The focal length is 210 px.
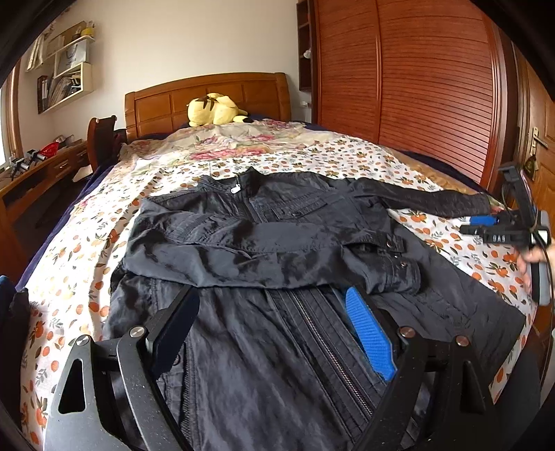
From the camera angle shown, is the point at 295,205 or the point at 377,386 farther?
the point at 295,205

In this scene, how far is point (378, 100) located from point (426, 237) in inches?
36.96

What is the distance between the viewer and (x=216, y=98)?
1.28m

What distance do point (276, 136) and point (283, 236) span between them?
3.258ft

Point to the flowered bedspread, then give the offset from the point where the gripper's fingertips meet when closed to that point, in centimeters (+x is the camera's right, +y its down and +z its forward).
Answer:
(104, 222), offset (-42.9, -6.8, 29.9)

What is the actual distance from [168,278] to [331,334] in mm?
216

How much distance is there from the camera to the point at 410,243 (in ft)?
0.97

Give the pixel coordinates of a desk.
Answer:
(34, 173)

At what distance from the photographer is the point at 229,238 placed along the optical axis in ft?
1.10

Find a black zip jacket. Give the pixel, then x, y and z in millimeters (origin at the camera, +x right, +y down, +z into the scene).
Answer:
(278, 243), at (11, 12, 336)

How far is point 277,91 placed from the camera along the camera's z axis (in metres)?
1.56

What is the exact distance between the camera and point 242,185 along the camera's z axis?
504 millimetres

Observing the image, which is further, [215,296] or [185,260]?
[185,260]

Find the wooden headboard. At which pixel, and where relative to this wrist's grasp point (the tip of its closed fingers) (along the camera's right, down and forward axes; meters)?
(196, 88), offset (-0.589, -1.197, 1.210)

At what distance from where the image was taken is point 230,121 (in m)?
1.37

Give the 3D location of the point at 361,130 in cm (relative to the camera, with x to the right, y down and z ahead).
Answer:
(53.7, -62.1, 108.7)

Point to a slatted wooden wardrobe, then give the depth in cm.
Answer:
[416, 87], 61.3 cm

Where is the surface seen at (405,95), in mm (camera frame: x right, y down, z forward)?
(626, -649, 696)

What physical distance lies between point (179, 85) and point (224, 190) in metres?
1.45

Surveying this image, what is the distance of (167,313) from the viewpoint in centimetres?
8.3

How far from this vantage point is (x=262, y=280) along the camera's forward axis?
26.2 centimetres

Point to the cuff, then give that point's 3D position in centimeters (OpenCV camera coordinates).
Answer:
[398,274], at (16.2, 4.9, 23.5)

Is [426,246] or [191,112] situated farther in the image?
[191,112]
